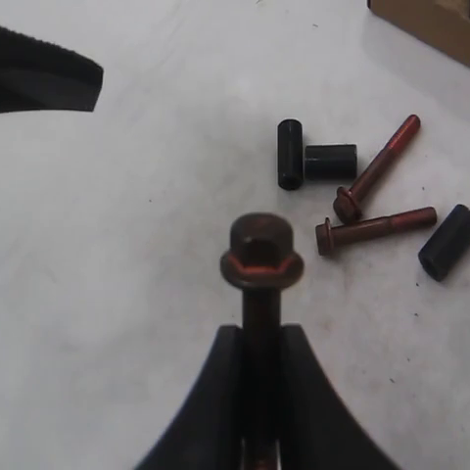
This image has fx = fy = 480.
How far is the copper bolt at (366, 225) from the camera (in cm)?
25.4
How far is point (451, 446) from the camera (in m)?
0.220
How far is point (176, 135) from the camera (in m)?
0.306
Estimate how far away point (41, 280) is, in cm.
28.9
